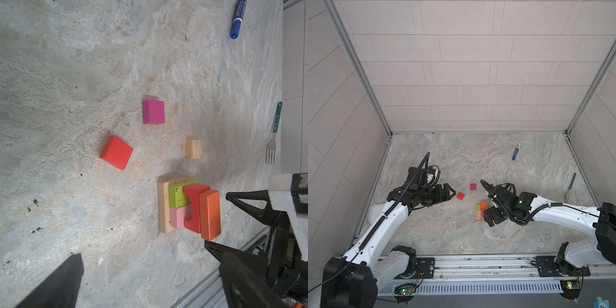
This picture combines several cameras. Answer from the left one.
[INFO] sideways alignment to the red cube at pixel (x=117, y=152): left 4.0 cm
[INFO] fingertip distance (the magenta cube at pixel (x=153, y=112)): 19.0 cm
[INFO] gripper approach distance the small tan block at pixel (x=193, y=149): 21.8 cm
[INFO] the small tan block at pixel (x=193, y=149) lateral offset from jaws: right 7.6 cm
[INFO] vertical error from the gripper axis to the red cube at pixel (x=117, y=152), wrist view: up 0.6 cm
